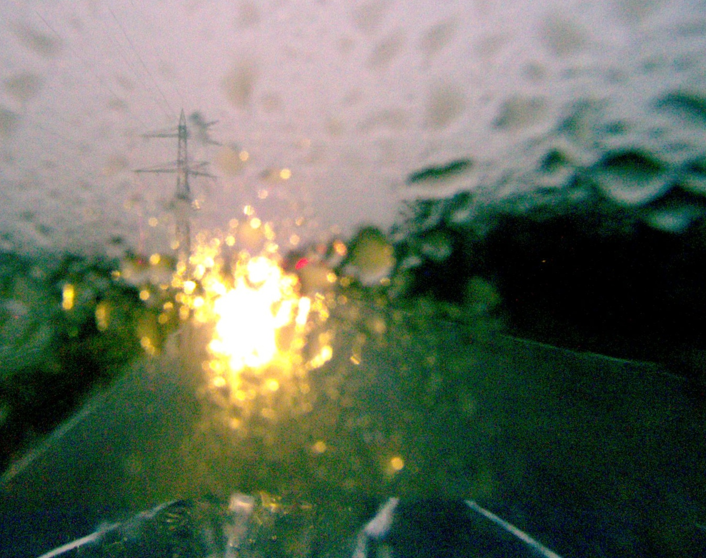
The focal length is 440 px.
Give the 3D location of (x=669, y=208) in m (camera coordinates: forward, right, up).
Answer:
(13.19, 7.49, 1.76)

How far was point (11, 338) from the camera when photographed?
85.2 ft

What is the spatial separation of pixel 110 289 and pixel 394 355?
10170 mm

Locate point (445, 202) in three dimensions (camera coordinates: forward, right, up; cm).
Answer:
(2857, 507, 464)

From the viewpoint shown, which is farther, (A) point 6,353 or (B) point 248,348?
(A) point 6,353

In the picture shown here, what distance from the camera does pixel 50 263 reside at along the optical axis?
12.7m

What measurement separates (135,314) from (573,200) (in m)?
18.0

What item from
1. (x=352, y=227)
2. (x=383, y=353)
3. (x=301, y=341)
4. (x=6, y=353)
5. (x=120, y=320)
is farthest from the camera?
(x=352, y=227)

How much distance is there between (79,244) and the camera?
1331 cm

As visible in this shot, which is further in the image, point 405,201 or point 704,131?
point 405,201

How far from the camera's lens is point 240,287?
2023cm

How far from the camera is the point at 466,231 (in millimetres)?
25301

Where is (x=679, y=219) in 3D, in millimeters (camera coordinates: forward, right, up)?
(13301, 7761, 1472)

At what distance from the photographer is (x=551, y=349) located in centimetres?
1019

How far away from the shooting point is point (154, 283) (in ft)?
59.5

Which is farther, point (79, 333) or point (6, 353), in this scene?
point (6, 353)

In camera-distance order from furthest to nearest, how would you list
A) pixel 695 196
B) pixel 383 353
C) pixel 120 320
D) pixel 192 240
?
pixel 192 240 → pixel 120 320 → pixel 695 196 → pixel 383 353

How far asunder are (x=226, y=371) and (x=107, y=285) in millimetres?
9636

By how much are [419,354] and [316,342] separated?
7.60ft

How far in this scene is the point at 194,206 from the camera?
68803mm

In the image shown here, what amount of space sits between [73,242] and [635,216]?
54.4 ft

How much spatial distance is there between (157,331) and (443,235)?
17833mm

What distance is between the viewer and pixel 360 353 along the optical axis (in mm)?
9285
